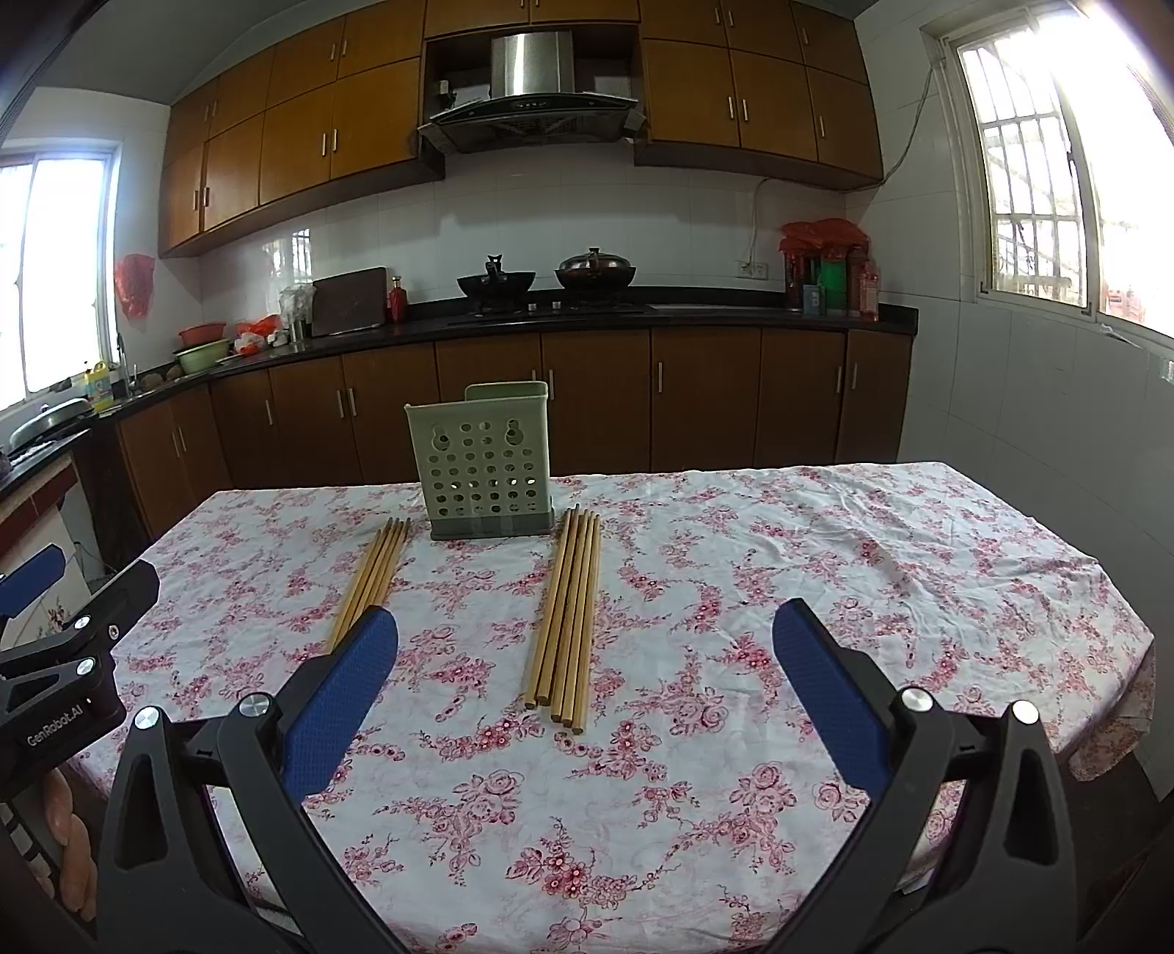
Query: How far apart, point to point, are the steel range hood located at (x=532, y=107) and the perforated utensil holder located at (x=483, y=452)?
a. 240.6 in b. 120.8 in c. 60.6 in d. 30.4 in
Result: c. 60.6 in
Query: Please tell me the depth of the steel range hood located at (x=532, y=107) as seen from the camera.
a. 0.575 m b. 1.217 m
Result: b. 1.217 m
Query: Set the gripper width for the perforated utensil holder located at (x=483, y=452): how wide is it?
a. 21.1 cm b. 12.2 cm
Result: b. 12.2 cm
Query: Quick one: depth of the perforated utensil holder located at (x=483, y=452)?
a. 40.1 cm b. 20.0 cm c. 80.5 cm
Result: a. 40.1 cm
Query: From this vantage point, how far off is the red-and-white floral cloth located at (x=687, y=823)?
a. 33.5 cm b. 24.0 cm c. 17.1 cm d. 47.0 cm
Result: c. 17.1 cm
